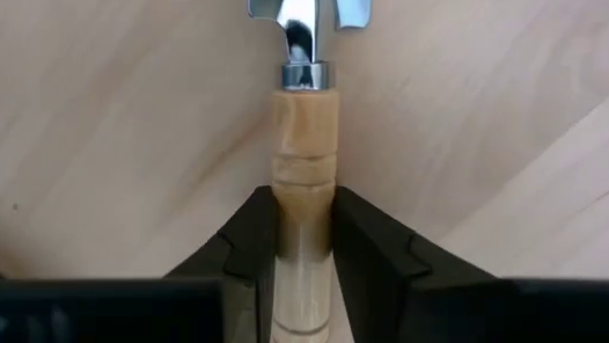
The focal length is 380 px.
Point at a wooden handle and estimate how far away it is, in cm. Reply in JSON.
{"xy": [305, 110], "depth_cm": 8.6}
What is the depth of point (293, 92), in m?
0.086
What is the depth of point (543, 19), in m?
0.088
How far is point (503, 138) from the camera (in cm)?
9.5
